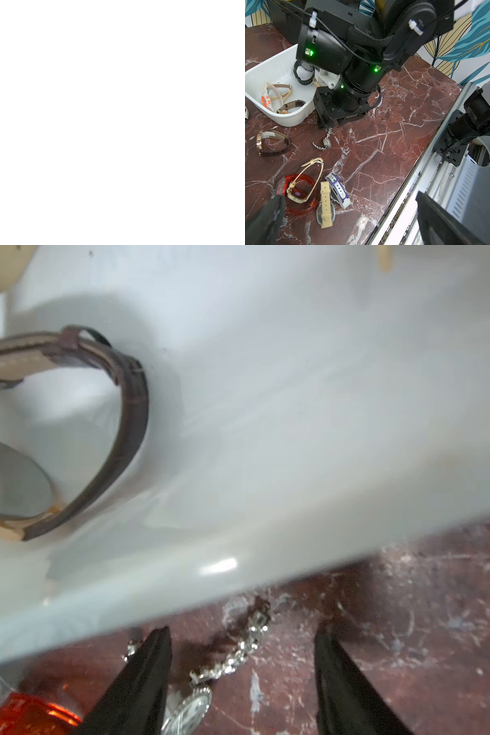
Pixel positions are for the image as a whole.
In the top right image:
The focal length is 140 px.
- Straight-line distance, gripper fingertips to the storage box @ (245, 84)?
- Approx. 34.7 cm
